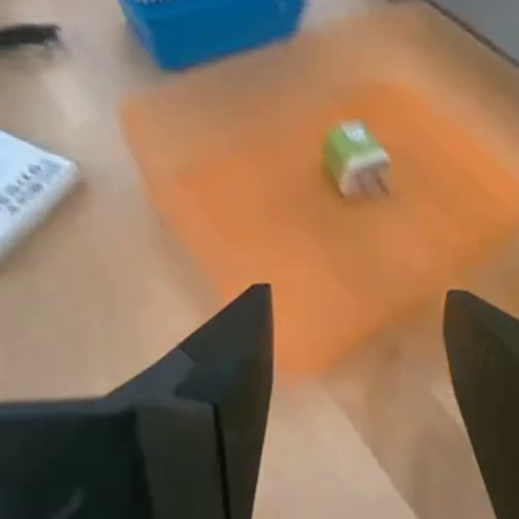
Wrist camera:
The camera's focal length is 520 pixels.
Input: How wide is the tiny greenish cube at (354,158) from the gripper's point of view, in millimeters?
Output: Probably around 46 millimeters.
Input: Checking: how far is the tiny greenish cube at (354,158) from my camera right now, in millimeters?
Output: Its depth is about 332 millimeters.
